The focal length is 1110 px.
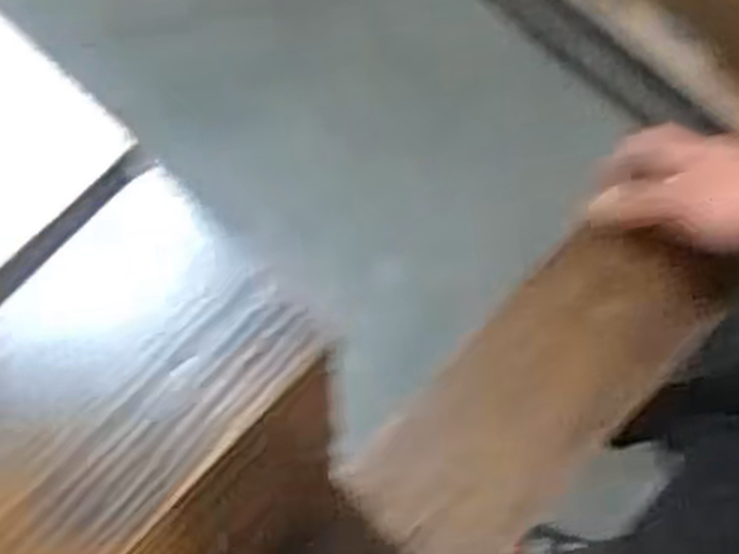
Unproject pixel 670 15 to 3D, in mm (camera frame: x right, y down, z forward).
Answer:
(429, -368, 1627)

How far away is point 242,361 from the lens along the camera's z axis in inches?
15.56

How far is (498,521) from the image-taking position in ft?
2.056

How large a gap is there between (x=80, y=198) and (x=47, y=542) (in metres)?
0.123

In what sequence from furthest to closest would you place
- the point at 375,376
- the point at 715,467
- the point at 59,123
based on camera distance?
the point at 375,376 → the point at 715,467 → the point at 59,123

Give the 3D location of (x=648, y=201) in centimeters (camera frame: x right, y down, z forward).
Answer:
(15.7, -4.1, 63.3)

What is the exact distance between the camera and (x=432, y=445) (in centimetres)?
63.0

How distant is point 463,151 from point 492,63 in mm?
138

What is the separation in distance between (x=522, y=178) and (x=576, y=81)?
0.523ft

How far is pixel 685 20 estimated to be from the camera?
161.5 cm

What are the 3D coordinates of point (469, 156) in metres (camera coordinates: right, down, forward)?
(0.144, -0.170, 1.618)

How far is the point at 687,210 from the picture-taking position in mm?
615

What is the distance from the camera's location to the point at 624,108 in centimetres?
162.3

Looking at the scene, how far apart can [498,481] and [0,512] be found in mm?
323

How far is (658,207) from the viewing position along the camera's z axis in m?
0.630

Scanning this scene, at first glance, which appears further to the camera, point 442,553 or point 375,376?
point 375,376

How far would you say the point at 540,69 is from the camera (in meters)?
1.638

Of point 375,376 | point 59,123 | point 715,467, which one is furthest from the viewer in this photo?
point 375,376

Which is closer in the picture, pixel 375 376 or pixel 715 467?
pixel 715 467

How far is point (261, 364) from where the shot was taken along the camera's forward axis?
1.291 feet

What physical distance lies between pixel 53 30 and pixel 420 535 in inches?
51.13

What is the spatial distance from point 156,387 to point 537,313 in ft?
1.029
